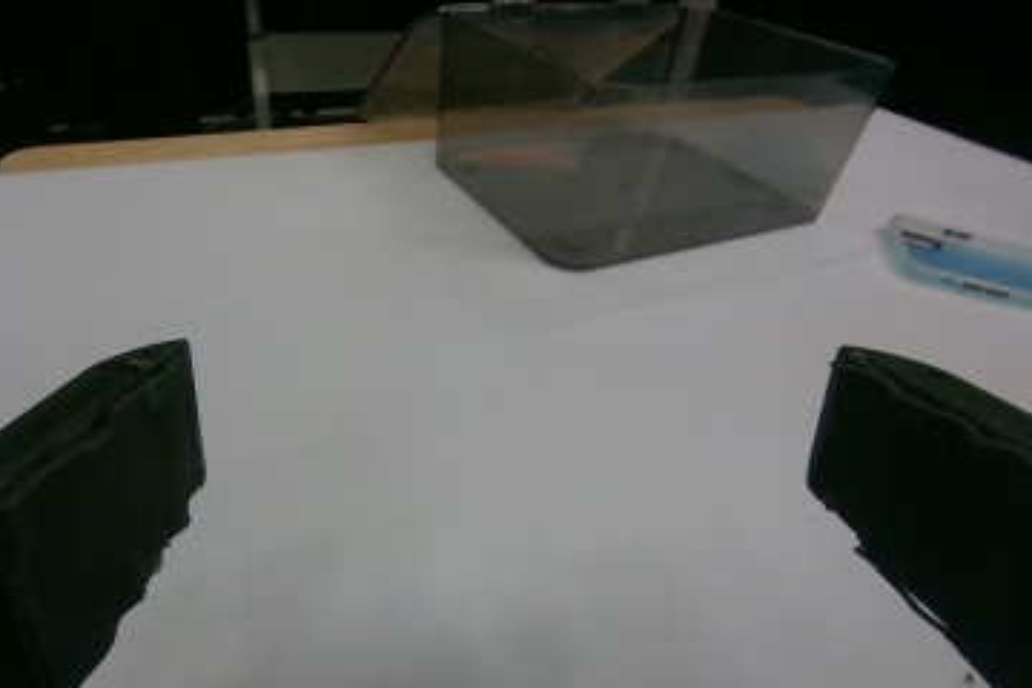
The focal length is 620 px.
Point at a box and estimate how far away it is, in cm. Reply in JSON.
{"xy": [652, 124], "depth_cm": 29.8}
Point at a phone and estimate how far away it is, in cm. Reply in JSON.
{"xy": [993, 268], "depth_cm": 38.7}
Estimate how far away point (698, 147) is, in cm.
32.2
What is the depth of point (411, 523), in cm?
20.6
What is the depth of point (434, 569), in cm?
19.3
